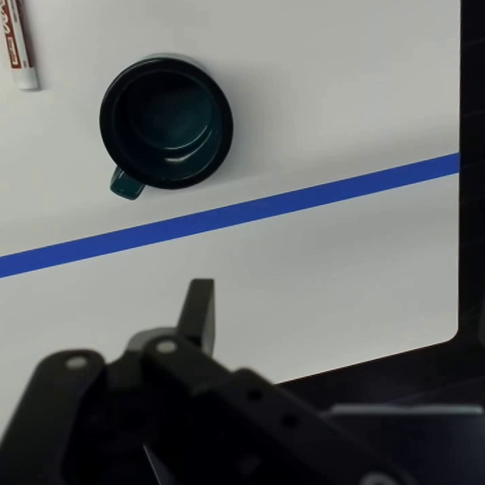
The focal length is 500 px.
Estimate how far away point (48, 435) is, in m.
0.087
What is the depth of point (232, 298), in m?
0.581
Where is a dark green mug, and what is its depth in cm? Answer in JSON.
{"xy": [166, 124], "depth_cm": 47.1}
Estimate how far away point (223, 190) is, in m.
0.518
